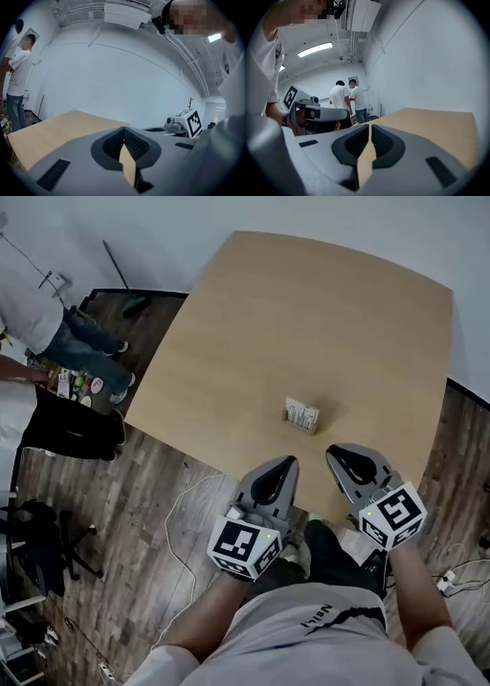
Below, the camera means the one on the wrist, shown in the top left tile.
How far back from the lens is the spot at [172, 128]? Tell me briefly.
It's roughly 5 inches from the lens.
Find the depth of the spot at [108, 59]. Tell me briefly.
I'd say 36 inches.
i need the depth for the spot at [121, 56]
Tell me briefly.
37 inches from the camera.
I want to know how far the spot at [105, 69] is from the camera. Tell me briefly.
Roughly 36 inches.
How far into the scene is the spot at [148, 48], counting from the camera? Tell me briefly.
Roughly 41 inches from the viewpoint.
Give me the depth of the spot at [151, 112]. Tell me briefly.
Close to 42 inches.
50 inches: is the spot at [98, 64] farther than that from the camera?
Nope.
